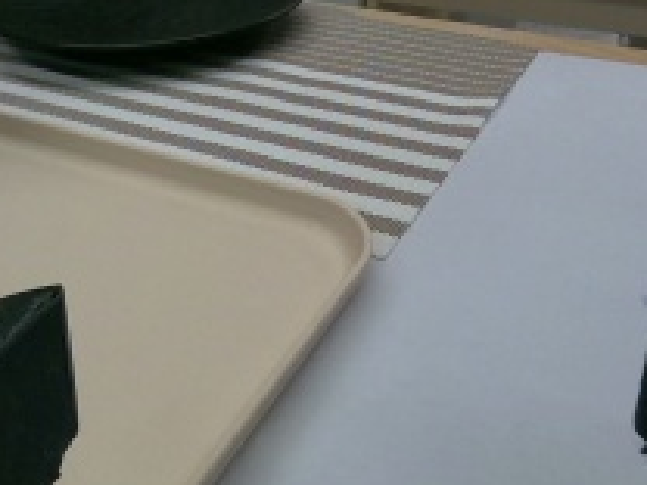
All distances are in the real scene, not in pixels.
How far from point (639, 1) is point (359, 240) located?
1.316 m

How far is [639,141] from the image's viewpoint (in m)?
0.321

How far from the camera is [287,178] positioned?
11.39 inches

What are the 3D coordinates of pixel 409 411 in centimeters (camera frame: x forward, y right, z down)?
(18.6, 2.3, 4.7)

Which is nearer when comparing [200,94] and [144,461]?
[144,461]

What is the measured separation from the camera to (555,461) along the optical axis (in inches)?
6.85

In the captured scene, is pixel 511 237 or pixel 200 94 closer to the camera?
pixel 511 237

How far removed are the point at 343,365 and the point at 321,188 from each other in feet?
0.334

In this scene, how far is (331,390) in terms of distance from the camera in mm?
193

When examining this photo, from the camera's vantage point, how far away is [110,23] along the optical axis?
1.434ft

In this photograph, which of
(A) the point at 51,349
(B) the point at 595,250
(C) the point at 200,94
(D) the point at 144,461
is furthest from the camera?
(C) the point at 200,94

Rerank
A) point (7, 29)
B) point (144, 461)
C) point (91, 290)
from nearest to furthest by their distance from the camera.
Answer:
point (144, 461), point (91, 290), point (7, 29)

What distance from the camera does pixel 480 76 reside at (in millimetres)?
383

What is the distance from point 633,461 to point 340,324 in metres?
0.090

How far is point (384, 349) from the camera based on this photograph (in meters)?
0.207

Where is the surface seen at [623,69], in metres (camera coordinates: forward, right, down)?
(0.392, 0.169, -0.097)

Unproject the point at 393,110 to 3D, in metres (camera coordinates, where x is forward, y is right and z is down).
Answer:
(0.347, 0.035, -0.066)

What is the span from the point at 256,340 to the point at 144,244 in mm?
67

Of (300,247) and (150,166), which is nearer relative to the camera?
(300,247)

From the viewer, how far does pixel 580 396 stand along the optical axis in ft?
0.632

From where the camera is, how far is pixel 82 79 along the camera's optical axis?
378mm

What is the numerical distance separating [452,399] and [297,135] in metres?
0.169

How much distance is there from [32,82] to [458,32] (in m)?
0.264
